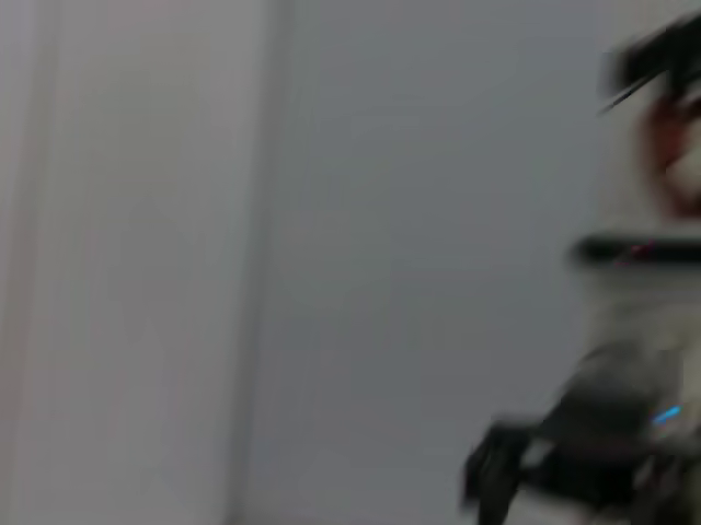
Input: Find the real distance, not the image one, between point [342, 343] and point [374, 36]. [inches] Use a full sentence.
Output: Point [342, 343] and point [374, 36] sit about 14.7 in from each other.
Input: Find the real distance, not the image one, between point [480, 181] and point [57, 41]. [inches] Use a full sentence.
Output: Point [480, 181] and point [57, 41] sit about 18.5 in from each other.
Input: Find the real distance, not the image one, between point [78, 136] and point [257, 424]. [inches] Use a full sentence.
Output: Point [78, 136] and point [257, 424] sit about 17.4 in from each other.
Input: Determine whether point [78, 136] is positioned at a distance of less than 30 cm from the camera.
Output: No.
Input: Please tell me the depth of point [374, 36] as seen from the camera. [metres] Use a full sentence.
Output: The distance between the lens and point [374, 36] is 0.806 m.
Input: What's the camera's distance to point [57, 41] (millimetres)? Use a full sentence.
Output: The depth of point [57, 41] is 499 mm.
